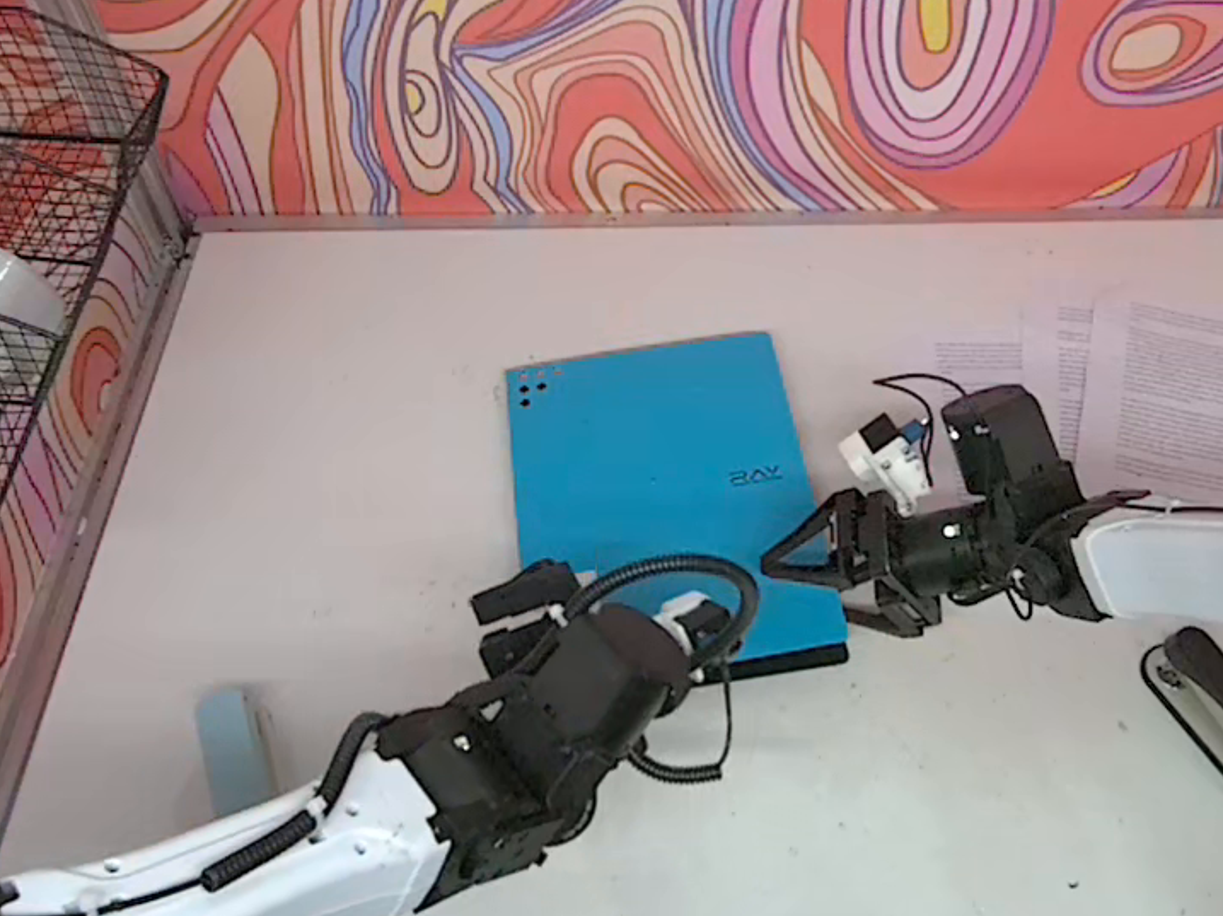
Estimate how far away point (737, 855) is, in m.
0.850
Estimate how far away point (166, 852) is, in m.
0.497
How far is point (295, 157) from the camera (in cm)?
122.0
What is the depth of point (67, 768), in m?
0.894
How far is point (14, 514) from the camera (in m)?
1.001
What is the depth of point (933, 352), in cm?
113.9
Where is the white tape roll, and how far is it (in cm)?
(0, 277), 75.6 cm
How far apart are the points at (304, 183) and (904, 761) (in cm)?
79.0
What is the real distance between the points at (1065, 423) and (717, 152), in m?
0.421
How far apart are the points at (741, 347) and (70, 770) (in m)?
0.608
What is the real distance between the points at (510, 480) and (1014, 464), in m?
0.430
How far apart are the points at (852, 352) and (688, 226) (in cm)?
24.7
